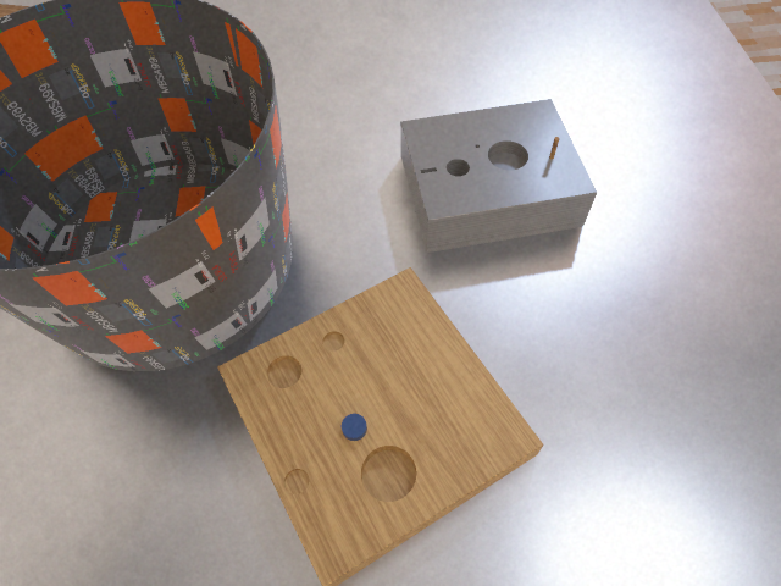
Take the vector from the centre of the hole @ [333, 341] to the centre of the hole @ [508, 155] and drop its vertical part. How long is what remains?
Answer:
22.1 centimeters
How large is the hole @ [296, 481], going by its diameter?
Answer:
1.7 centimeters
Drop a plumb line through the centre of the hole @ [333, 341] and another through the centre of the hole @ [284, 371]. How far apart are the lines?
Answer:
4.2 centimeters
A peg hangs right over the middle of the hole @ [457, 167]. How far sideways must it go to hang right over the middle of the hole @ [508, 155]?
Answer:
4.6 centimeters
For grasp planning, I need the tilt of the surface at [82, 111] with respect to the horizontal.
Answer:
84°
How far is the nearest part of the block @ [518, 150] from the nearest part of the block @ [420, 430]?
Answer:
3.4 centimeters
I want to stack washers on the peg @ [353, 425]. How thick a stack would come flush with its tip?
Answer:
0.7 centimeters
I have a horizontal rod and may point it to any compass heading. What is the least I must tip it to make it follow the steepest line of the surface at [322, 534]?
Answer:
0°
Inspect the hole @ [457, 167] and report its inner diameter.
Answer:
2.0 centimeters
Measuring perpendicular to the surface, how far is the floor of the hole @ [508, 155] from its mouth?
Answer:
1.4 centimeters
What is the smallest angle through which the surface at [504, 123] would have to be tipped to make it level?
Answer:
0°
